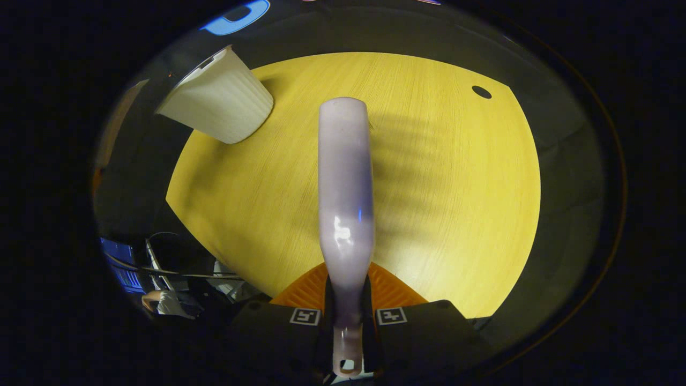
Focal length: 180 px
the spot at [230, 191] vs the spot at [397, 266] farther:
The spot at [230, 191]
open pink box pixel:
Not visible
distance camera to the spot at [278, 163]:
28.4 cm
